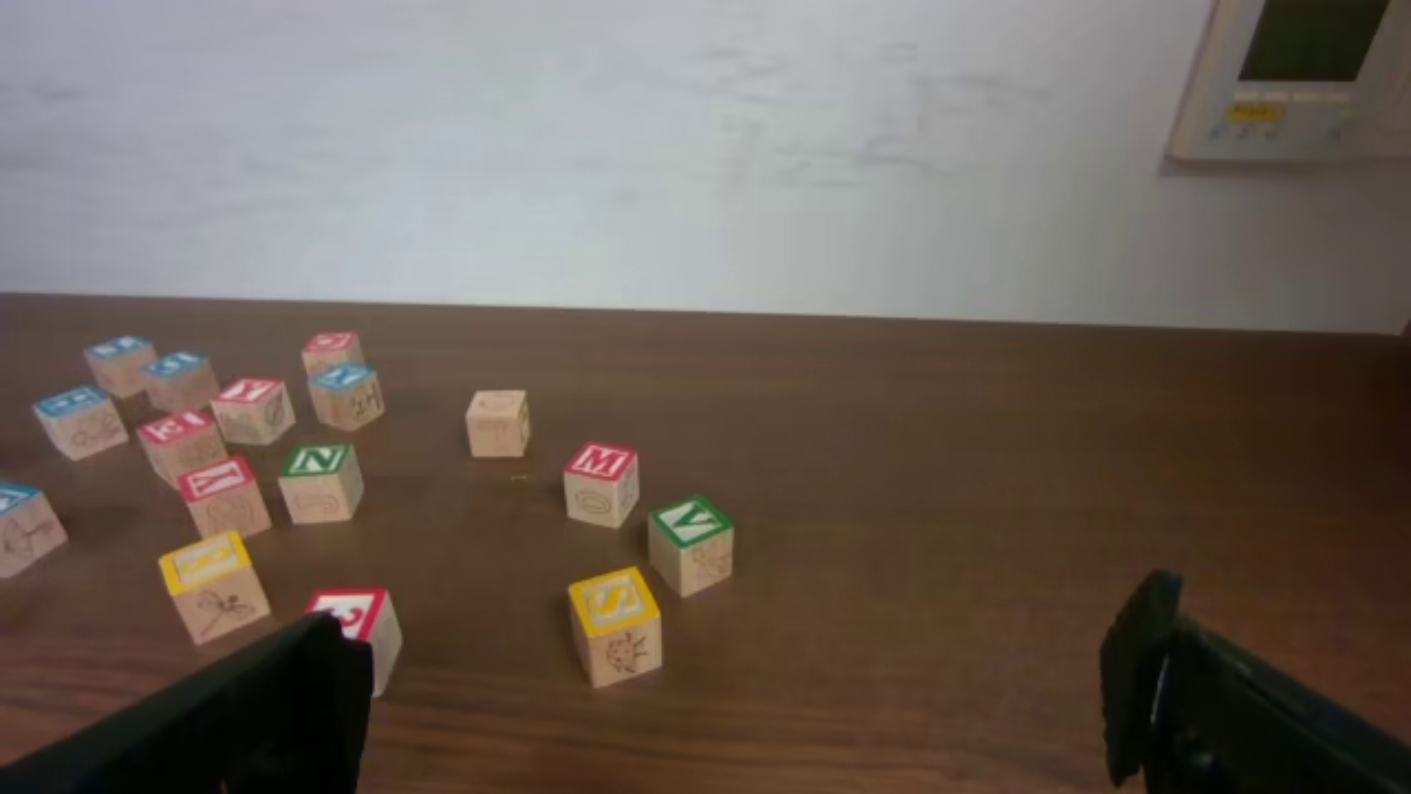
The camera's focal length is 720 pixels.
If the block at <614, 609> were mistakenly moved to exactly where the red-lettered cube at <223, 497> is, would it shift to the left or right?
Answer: Left
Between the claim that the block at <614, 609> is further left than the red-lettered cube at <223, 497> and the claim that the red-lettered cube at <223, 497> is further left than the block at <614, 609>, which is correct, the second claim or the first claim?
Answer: The second claim
